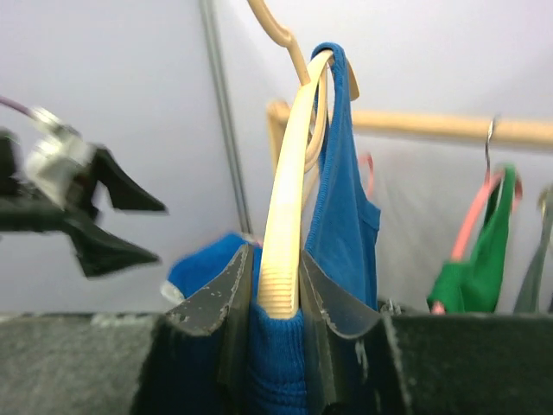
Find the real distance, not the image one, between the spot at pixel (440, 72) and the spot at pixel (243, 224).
around 79.2 centimetres
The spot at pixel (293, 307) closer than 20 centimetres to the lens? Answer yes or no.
yes
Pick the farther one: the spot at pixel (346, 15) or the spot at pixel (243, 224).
the spot at pixel (243, 224)
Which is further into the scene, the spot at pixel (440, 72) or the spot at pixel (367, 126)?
the spot at pixel (440, 72)
